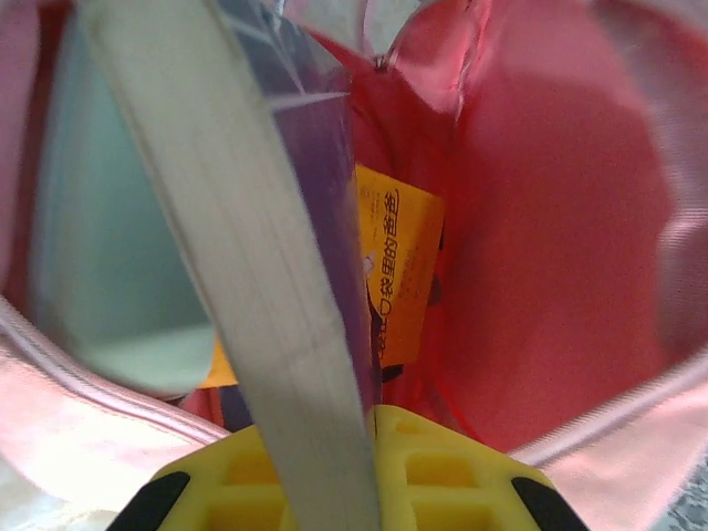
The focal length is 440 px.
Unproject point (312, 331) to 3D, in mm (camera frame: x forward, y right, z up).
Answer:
(53, -4, -8)

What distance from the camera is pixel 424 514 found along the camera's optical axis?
58mm

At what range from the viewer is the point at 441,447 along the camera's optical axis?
0.071m

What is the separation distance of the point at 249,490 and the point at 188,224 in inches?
1.45

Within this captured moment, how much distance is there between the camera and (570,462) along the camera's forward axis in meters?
0.129

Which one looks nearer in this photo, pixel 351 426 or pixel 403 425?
pixel 351 426

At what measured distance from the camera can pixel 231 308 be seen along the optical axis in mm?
51

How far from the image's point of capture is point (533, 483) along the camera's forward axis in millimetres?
61

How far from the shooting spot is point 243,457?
0.068 meters

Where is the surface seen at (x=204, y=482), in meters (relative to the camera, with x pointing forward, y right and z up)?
(0.060, -0.020, -0.030)

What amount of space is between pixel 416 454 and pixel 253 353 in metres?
0.035

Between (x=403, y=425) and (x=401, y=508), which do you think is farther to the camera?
(x=403, y=425)

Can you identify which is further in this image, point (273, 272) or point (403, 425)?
point (403, 425)

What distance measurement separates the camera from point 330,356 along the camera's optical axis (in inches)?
2.13

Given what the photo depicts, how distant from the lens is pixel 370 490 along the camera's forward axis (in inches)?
2.27

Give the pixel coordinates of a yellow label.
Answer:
(398, 266)
